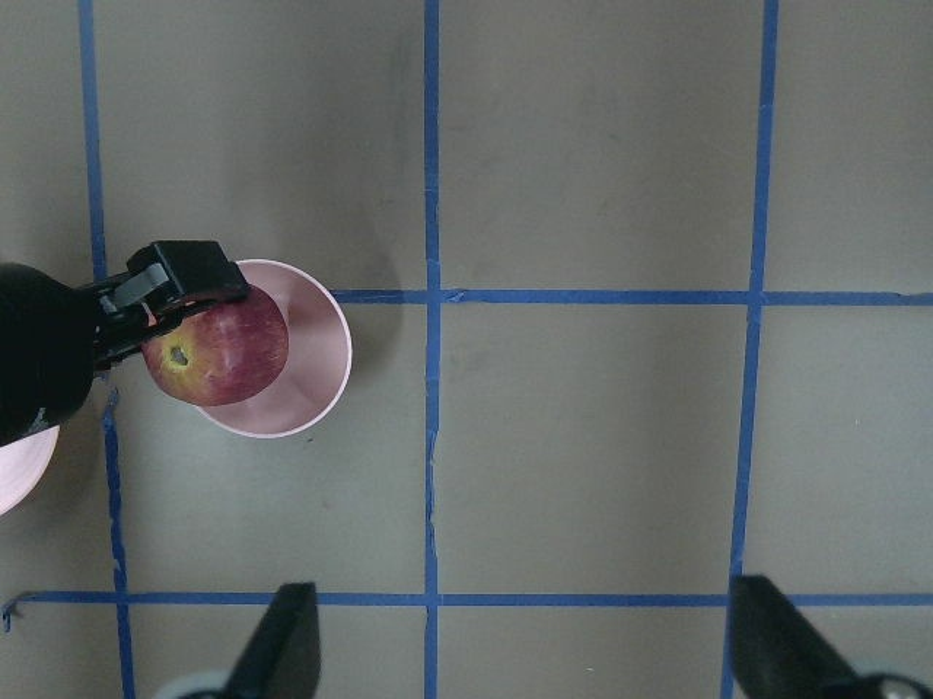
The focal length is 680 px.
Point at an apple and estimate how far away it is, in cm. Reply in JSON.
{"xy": [225, 353], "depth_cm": 38.9}
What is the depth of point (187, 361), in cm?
38.6
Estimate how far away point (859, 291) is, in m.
0.499
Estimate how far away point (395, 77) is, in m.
0.476
